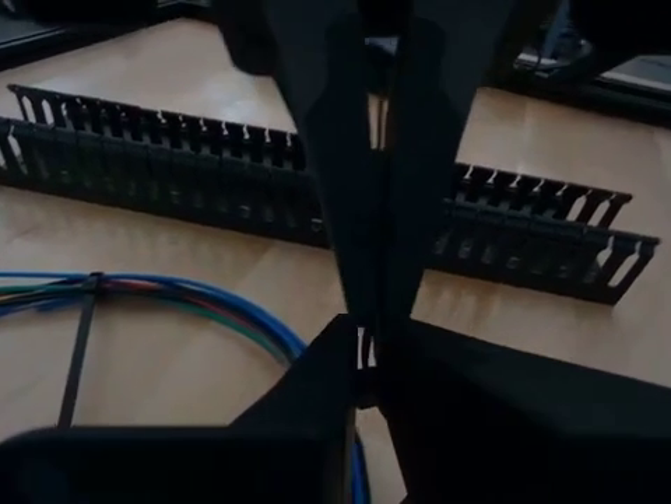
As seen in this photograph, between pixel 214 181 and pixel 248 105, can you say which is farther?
pixel 248 105

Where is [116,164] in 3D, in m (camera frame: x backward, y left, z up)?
(-0.259, 0.127, 0.051)

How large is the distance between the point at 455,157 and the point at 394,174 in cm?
1.1

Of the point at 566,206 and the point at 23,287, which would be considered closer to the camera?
the point at 23,287

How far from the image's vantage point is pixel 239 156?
11.61 inches

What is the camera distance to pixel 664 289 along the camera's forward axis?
0.907 ft

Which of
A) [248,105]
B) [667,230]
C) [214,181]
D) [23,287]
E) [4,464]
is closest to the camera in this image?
[4,464]

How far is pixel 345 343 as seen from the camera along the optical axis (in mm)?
81

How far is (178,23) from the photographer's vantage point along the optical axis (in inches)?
23.46

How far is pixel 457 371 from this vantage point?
0.061 meters

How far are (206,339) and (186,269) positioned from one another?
0.050 meters

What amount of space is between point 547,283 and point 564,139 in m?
0.241

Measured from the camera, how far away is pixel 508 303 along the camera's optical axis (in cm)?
25.1

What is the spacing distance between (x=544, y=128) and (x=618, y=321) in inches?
10.41

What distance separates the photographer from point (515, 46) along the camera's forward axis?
0.108 m

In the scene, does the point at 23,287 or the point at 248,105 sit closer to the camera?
the point at 23,287

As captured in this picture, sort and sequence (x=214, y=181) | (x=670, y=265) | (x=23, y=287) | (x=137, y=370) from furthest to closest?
(x=670, y=265)
(x=214, y=181)
(x=23, y=287)
(x=137, y=370)

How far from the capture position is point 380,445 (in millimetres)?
179

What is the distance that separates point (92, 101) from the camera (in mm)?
288

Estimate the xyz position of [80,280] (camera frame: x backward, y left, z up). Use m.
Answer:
(-0.222, 0.128, -0.014)

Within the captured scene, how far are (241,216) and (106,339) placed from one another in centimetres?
10.0

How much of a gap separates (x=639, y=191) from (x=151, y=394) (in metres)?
0.390

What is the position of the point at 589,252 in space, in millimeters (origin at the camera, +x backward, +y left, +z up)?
(-239, -133, 0)
